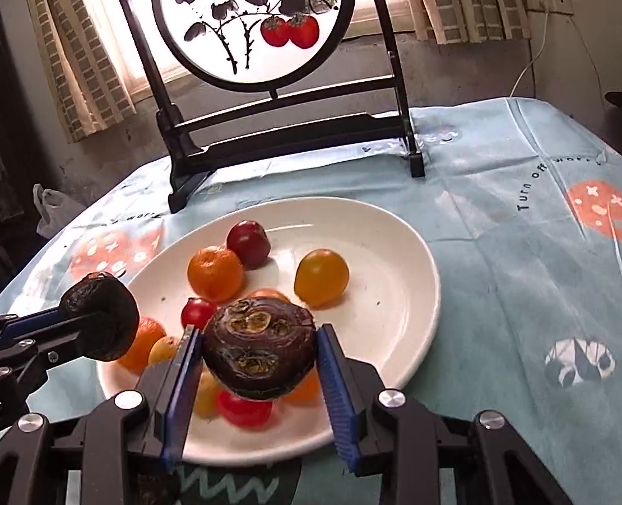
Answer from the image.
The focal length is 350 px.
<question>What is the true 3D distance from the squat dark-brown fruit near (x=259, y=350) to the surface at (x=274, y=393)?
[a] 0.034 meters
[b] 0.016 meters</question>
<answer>[b] 0.016 meters</answer>
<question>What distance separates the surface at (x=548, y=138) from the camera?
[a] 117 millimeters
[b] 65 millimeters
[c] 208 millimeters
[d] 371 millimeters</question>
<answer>[d] 371 millimeters</answer>
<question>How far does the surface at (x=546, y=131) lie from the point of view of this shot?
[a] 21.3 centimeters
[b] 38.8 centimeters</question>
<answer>[b] 38.8 centimeters</answer>
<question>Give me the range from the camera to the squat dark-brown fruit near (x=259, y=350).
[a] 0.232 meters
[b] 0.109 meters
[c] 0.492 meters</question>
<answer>[b] 0.109 meters</answer>
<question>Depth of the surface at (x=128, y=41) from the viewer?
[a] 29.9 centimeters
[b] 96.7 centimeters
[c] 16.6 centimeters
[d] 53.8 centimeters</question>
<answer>[b] 96.7 centimeters</answer>
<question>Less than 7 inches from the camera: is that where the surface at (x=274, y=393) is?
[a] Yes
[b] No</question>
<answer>[a] Yes</answer>
